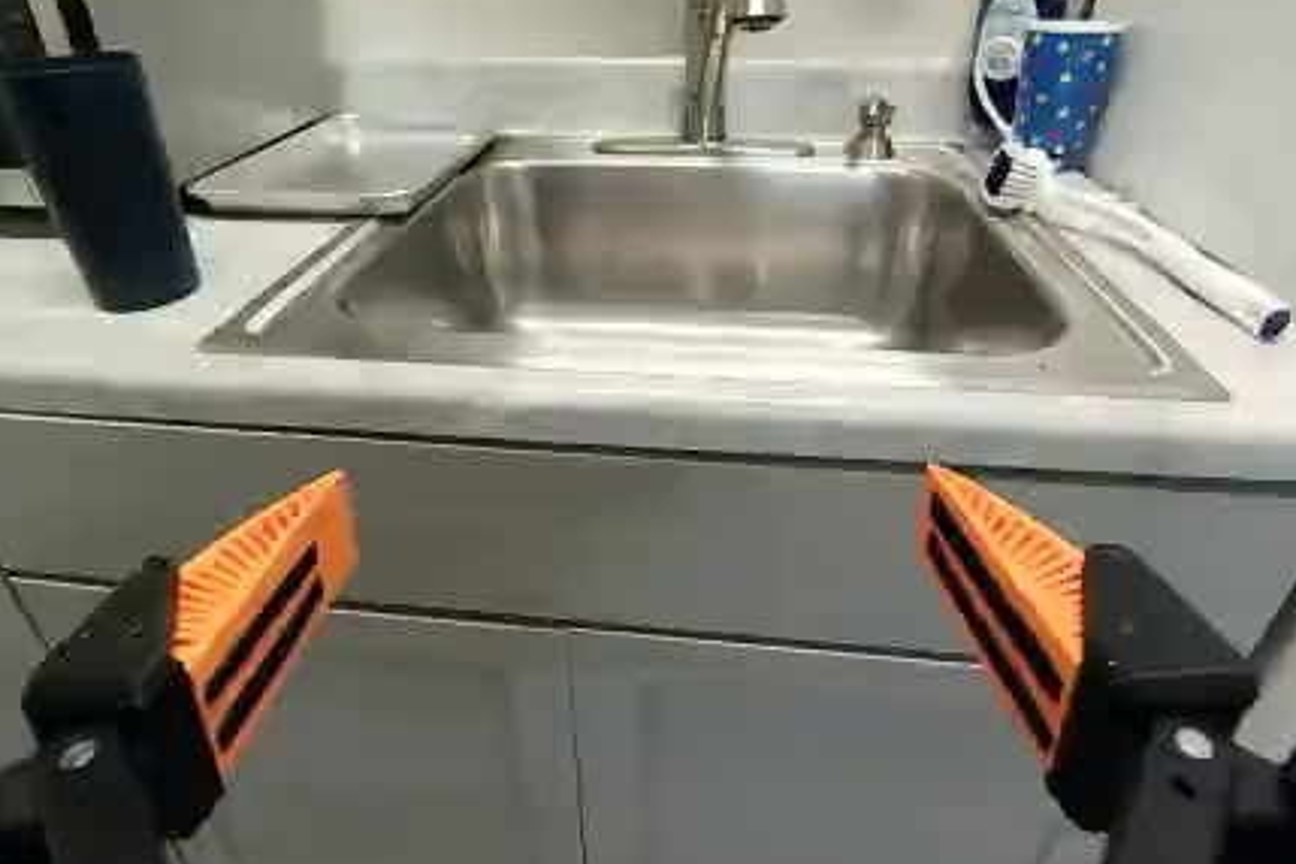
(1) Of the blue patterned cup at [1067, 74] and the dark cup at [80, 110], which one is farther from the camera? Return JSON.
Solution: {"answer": "blue patterned cup"}
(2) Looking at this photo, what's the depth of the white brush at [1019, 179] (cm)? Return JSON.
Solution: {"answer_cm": 63.8}
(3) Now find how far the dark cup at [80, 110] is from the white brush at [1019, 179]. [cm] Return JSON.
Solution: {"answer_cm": 71.5}
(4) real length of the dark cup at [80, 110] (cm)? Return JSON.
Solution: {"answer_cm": 16.9}
